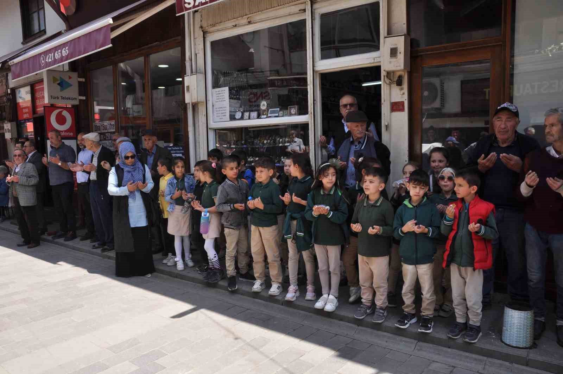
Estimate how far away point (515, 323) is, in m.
3.559
